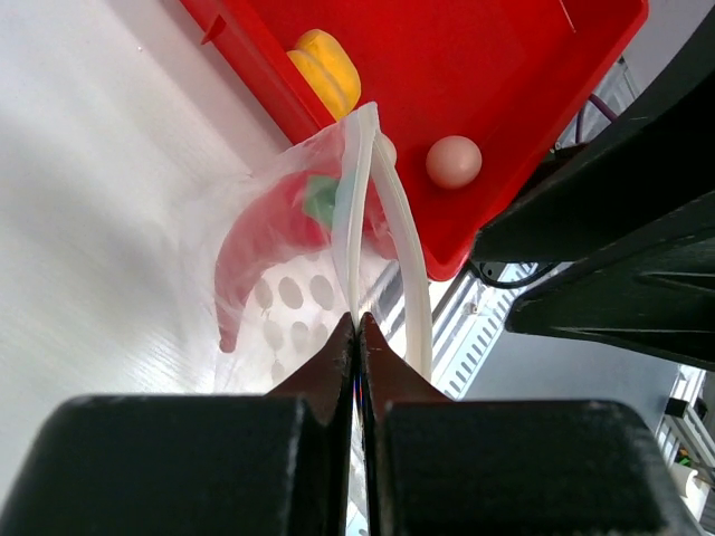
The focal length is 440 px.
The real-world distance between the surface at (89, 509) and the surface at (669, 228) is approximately 5 inches.
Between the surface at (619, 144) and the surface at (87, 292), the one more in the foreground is the surface at (619, 144).
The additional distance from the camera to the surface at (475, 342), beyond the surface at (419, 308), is 12 inches.
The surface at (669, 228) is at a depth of 4 inches.
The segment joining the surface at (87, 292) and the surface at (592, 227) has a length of 11 inches.
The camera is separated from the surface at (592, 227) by 6 inches.
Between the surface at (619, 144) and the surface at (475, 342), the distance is 13 inches.
